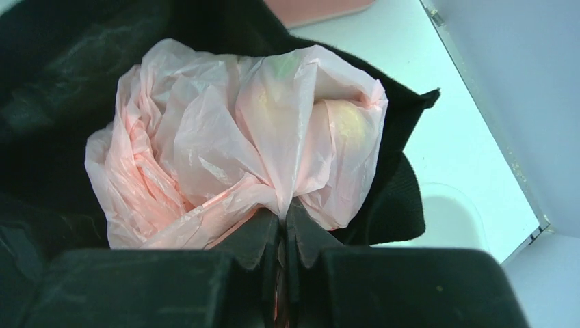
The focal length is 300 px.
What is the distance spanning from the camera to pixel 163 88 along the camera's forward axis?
0.186 metres

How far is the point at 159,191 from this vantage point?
16.8 cm

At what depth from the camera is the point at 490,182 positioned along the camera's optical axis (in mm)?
594

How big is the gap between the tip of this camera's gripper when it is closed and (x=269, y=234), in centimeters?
5.8

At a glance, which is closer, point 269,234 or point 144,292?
point 144,292

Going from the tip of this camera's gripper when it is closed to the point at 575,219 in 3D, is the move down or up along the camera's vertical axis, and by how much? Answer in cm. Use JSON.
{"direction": "down", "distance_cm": 9.2}

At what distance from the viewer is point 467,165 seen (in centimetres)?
58.0

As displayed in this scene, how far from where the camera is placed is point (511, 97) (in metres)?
0.562

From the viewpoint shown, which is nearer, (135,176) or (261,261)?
(261,261)

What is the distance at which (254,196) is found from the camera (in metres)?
0.125

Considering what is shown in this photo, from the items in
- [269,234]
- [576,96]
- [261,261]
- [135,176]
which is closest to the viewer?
[261,261]

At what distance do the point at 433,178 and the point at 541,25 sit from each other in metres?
0.290

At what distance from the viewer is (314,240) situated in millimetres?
86

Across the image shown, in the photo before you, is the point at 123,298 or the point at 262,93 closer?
the point at 123,298

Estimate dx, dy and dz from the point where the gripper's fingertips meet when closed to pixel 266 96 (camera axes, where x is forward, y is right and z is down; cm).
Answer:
(0.0, -0.8, -5.2)

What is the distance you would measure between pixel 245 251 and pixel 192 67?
14.8 cm

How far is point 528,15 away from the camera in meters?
0.469

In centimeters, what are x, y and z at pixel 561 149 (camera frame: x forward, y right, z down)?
(53.7, 50.1, -2.6)

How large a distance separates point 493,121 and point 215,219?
2.191 ft

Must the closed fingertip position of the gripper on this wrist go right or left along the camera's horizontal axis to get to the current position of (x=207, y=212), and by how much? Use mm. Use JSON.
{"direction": "left", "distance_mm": 33}

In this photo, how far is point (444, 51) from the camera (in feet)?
1.898

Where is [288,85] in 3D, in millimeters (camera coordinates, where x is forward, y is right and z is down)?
(146, 0, -39)

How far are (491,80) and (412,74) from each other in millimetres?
169

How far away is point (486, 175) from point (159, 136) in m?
0.634

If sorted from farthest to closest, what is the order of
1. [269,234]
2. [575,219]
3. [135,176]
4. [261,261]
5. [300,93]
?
[575,219] > [135,176] > [300,93] > [269,234] > [261,261]

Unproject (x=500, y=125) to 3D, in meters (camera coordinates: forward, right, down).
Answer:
(0.607, 0.439, -0.079)
